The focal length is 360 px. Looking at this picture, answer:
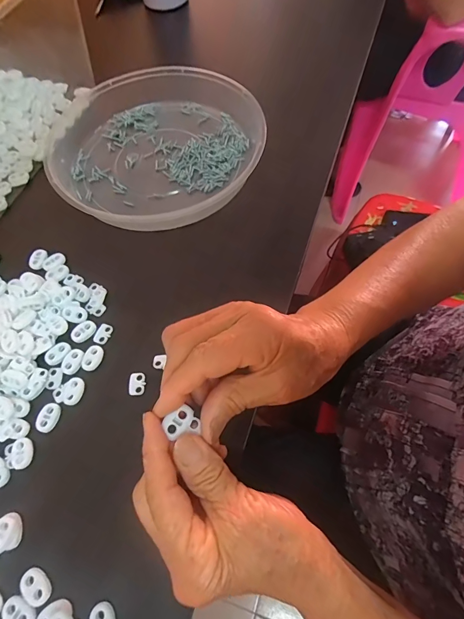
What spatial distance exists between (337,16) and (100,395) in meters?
0.662

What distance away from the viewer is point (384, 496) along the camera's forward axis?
0.321 metres

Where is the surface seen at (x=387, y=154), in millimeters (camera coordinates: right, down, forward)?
(652, -650, 1528)

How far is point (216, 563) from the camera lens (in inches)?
7.08

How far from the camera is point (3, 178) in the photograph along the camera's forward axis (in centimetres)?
42.0

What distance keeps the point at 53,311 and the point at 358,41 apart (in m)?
0.607

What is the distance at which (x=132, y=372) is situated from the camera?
308 mm

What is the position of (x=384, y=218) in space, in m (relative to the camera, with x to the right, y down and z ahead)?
(0.313, -0.187, 0.747)

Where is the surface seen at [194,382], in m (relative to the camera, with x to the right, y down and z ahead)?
(-0.021, 0.041, 0.205)

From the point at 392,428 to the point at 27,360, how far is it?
0.322 m

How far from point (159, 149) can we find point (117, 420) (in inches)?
12.36

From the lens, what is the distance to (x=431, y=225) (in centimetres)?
30.0

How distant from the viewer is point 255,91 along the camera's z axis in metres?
0.675

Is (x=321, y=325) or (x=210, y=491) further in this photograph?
(x=321, y=325)

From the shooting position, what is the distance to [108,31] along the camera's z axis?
2.012 ft

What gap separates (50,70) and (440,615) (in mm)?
897

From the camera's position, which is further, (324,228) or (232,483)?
(324,228)

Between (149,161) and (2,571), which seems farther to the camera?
(149,161)

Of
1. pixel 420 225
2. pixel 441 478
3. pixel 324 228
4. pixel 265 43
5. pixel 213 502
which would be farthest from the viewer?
pixel 324 228

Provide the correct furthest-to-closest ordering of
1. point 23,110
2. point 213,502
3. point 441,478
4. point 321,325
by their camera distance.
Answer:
point 23,110, point 441,478, point 321,325, point 213,502

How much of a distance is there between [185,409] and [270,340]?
2.77 inches

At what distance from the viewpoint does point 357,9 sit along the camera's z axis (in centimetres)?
57.0

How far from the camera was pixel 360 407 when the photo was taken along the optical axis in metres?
0.404
